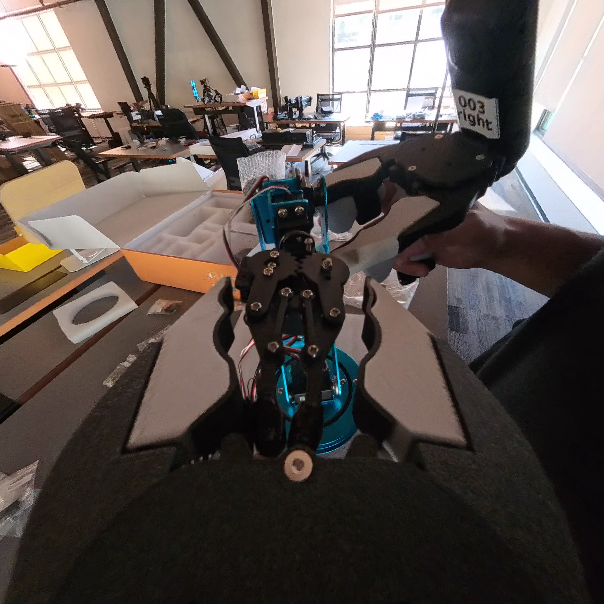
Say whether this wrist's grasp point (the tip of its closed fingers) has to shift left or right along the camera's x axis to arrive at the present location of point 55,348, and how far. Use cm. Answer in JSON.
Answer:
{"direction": "left", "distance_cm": 44.3}

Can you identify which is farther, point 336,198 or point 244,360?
point 244,360

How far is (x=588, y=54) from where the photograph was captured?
259.5 cm

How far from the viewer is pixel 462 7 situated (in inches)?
5.09

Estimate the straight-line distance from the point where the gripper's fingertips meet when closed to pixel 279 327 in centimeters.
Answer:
4.8

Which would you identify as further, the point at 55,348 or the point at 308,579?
the point at 55,348

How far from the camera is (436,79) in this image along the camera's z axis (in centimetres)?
440.6

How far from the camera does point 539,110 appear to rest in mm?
3583

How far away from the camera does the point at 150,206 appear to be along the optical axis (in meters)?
0.752

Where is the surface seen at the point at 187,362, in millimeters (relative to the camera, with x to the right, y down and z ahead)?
(-36, 19, 80)

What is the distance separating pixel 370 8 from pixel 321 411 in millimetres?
6620

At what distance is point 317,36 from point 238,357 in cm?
641.1

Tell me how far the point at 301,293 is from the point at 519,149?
192 millimetres

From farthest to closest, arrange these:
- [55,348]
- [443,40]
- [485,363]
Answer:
[55,348] > [485,363] > [443,40]

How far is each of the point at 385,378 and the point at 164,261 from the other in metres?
0.532

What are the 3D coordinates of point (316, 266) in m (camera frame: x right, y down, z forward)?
(0.008, -0.019, 0.137)

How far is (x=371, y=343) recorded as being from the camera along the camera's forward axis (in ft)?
0.338

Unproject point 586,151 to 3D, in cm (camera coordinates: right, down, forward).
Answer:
(259.1, -137.5, 231.0)

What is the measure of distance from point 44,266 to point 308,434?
1.623 meters

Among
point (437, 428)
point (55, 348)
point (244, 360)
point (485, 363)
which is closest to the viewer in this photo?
point (437, 428)

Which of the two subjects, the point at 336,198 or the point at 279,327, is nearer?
the point at 279,327

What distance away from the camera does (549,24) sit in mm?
3516

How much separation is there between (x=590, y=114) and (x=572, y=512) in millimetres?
3862

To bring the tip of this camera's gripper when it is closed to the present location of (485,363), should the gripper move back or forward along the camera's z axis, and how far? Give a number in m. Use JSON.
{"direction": "forward", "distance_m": 0.097}

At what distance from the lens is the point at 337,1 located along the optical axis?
14.224 feet

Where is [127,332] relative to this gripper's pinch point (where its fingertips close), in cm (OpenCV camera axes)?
(-32.3, 7.1, 31.8)

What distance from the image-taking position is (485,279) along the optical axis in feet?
6.842
